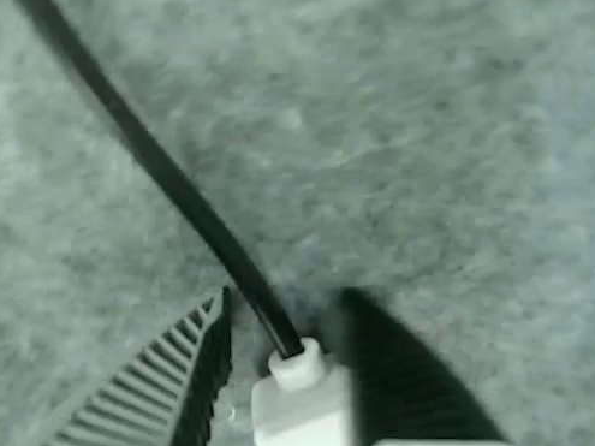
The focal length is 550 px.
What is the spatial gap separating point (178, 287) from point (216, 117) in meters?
0.042

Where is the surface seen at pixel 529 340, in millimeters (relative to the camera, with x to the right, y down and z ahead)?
(56, 28, 136)

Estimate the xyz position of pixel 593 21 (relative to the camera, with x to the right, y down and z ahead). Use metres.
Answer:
(0.053, -0.036, 0.099)

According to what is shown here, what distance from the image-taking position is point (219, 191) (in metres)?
0.118

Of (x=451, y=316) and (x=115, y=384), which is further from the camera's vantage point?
(x=451, y=316)

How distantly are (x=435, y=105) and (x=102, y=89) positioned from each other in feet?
0.210

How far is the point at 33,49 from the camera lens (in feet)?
0.331

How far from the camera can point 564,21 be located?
10.0 centimetres

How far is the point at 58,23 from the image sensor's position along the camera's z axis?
9.6cm

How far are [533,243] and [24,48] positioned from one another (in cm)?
11.2

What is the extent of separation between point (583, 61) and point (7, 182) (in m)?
0.117

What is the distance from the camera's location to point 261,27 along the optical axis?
0.334ft

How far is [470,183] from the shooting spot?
0.381 feet

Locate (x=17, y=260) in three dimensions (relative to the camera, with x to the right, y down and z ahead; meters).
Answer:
(-0.064, 0.009, 0.123)

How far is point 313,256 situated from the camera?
0.412 feet

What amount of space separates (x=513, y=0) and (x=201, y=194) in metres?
0.071

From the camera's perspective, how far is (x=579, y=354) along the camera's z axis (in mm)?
137

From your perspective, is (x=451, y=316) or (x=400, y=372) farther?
(x=451, y=316)

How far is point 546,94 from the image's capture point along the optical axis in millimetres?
106
